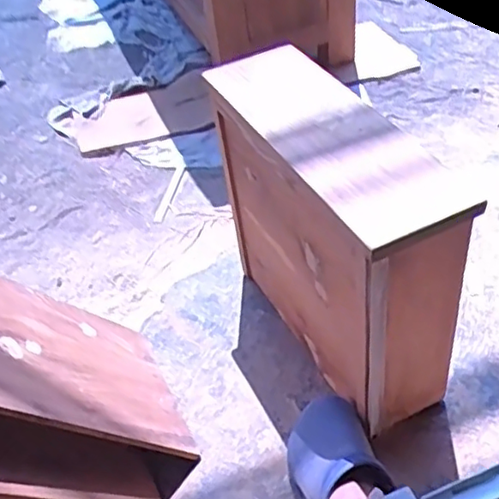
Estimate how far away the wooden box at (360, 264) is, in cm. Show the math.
Edge pixels: (206, 73), (446, 391)
Real size ≈ 54.0 cm
Size in the image = √((446 - 206)² + (391 - 73)²) = 398 px
Focal length ≈ 640 px
Distance = focal length × real size / size in the image = 640 × 54.0 / 398 = 86.8 cm
